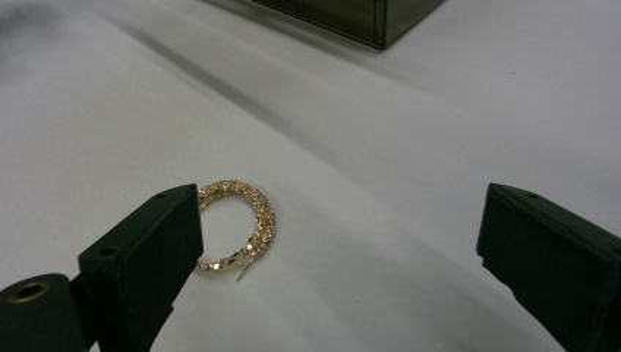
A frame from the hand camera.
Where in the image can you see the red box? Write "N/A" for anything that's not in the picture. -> N/A
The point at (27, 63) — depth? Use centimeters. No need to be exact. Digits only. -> 28
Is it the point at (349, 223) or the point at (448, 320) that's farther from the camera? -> point at (349, 223)
